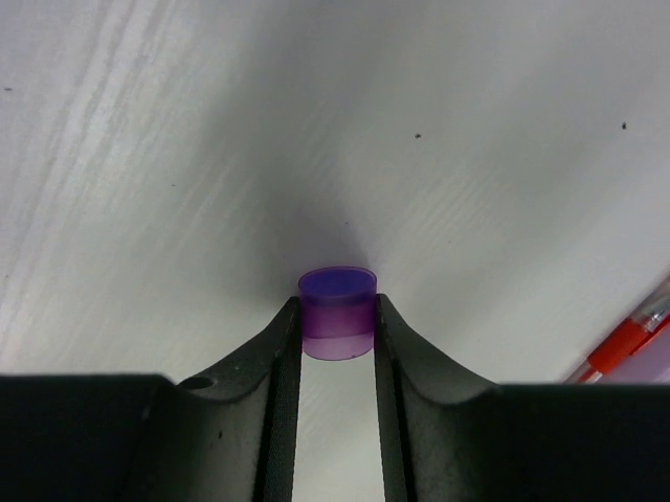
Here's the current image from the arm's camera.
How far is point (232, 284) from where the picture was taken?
~0.142 metres
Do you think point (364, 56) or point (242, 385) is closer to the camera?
point (242, 385)
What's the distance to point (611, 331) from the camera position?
~0.203 metres
